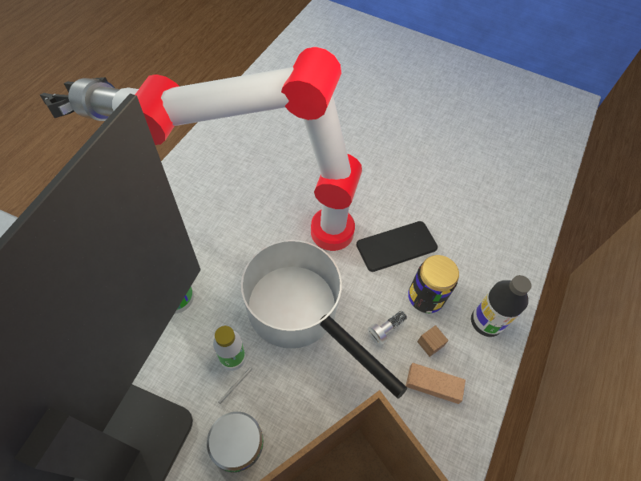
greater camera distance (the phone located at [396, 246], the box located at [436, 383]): phone
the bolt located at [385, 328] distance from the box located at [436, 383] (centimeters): 12
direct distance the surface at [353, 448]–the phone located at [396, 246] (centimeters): 39
